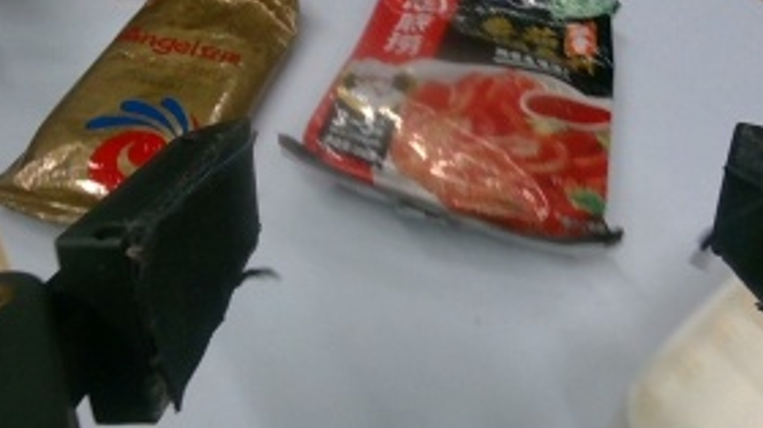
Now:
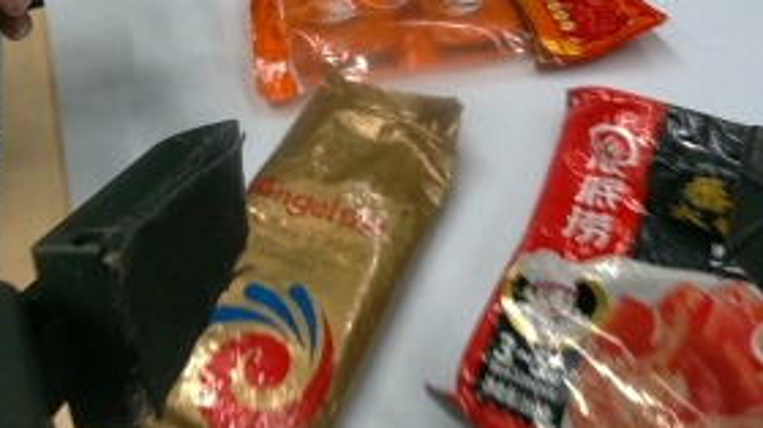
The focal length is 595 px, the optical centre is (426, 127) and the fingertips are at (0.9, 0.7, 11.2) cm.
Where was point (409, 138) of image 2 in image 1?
out of view
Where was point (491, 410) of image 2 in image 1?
[332, 153]
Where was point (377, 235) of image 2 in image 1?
[234, 63]
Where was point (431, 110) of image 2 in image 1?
out of view
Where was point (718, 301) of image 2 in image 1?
[497, 79]
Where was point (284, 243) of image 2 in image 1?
[153, 73]
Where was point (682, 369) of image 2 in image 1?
[469, 116]
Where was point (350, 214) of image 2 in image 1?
[210, 49]
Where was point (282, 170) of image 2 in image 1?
[146, 22]
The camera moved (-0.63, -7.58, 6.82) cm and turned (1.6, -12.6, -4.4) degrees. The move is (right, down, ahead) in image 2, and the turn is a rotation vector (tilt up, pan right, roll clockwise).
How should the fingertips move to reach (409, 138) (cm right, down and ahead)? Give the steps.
Same point in image 1: out of view, so can't triangulate
Depth by eye ≈ 29.8 cm
Right of the camera = (x - centre x) · depth / focal length = (409 - 426) · 29.8 / 595 = -0.9 cm
Down from the camera = (y - centre y) · depth / focal length = (138 - 127) · 29.8 / 595 = 0.6 cm
Offset = (right, down, depth) - fingertips = (-0.9, 0.6, 29.8) - (0.9, 0.7, 11.2) = (-1.8, -0.1, 18.6) cm
Between the fingers? no
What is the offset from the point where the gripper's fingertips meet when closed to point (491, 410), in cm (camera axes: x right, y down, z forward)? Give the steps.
Same point in image 1: (332, 153)
Lens distortion: small
Without the rotation = (332, 153) rotated by (-1.6, 12.6, 4.4) degrees = (461, 167)
Parallax in y = 167 - 410 = -243 px
Pixels from centre = 167 - 127 = 40 px
Depth = (focal length · move down - pixels from centre · move ahead) / parallax = (595 · (-7.58) - 40 · 6.82) / (-243) = (-4510.1 - 272.8) / (-243) = -4782.9 / (-243) = 19.7 cm
Right of the camera = (x - centre x) · depth / focal length = (491 - 426) · 19.7 / 595 = 2.2 cm
Down from the camera = (y - centre y) · depth / focal length = (410 - 127) · 19.7 / 595 = 9.4 cm
Offset = (right, down, depth) - fingertips = (2.2, 9.4, 19.7) - (0.9, 0.7, 11.2) = (1.3, 8.7, 8.5) cm
Between the fingers? no
